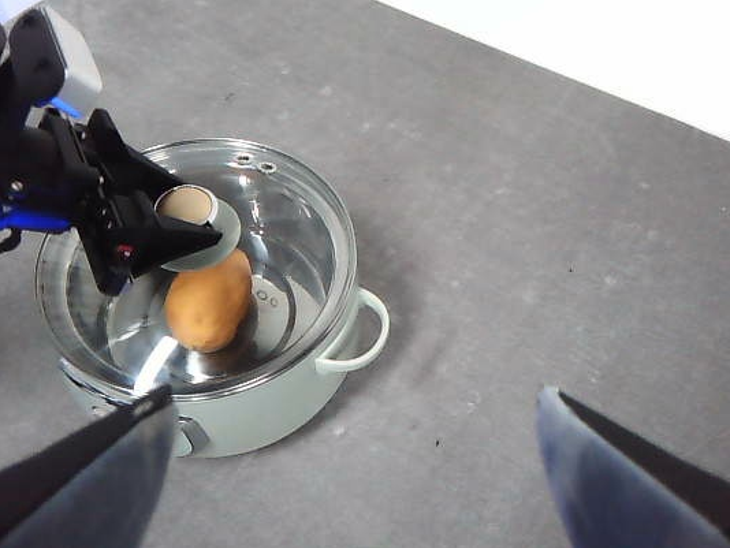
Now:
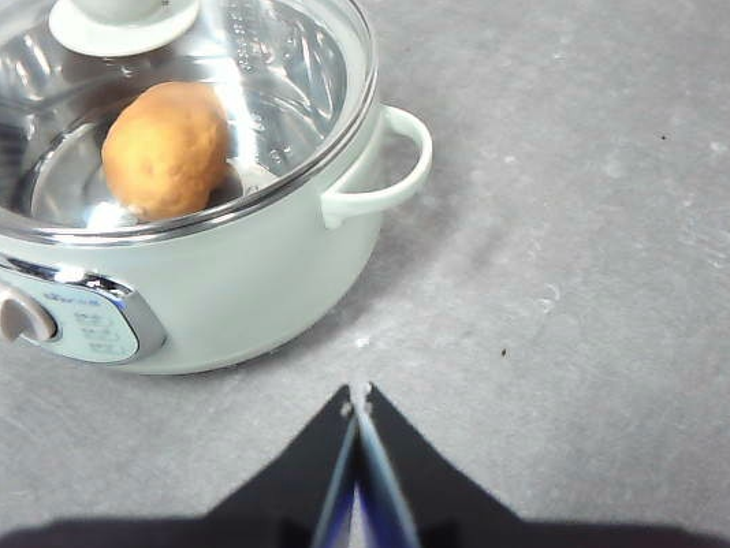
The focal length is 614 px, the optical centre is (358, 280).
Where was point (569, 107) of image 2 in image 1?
[504, 240]
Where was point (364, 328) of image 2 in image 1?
[341, 420]
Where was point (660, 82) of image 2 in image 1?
[575, 220]
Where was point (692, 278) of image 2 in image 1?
[574, 389]
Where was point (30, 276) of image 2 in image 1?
hidden
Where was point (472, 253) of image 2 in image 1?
[421, 363]
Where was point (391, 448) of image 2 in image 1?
on the gripper
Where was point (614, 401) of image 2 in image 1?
[508, 482]
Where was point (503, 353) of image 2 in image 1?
[437, 443]
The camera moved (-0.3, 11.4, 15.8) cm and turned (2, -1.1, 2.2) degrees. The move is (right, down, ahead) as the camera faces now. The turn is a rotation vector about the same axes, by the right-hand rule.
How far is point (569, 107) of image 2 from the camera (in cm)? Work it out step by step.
In image 1: (504, 240)
Lens distortion: small
Without the rotation = (504, 240) rotated by (-2, 1.1, -2.2) degrees = (515, 256)
Disparity in y = 256 − 107 = 149 px
Pixels from centre = 256 − 280 = -24 px
Depth = (focal length × move down − pixels from centre × move ahead) / disparity = (614 × 11.4 − (-24) × 15.8) / 149 = (6999.6 − (-379.2)) / 149 = 7378.8 / 149 = 49.5 cm
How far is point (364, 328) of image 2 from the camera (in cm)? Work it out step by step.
In image 1: (341, 420)
Lens distortion: small
Without the rotation = (341, 420) rotated by (-2, 1.1, -2.2) degrees = (359, 443)
Disparity in y = 443 − 328 = 115 px
Pixels from centre = 443 − 280 = 163 px
Depth = (focal length × move down − pixels from centre × move ahead) / disparity = (614 × 11.4 − 163 × 15.8) / 115 = (6999.6 − 2575.4) / 115 = 4424.2 / 115 = 38.5 cm
